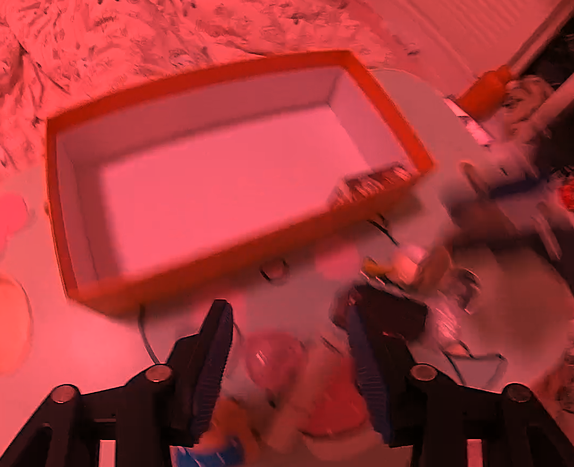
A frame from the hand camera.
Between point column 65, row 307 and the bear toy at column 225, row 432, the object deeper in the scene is point column 65, row 307.
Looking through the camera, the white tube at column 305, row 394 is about 18.8 centimetres away.
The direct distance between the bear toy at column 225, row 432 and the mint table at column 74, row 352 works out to 11.5 centimetres.
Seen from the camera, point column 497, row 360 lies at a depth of 23.5 centimetres.
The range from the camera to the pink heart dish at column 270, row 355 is 19.6 centimetres.
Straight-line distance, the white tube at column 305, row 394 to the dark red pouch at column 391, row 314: 7.4 centimetres.
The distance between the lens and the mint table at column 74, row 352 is 17.9 centimetres.
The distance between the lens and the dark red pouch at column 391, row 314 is 19.4 centimetres.
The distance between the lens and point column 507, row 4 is 49.6 centimetres.
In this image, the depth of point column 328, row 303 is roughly 23.0 centimetres.
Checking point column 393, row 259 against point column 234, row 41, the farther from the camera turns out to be point column 234, row 41.
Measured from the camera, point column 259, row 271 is 22.9 centimetres away.
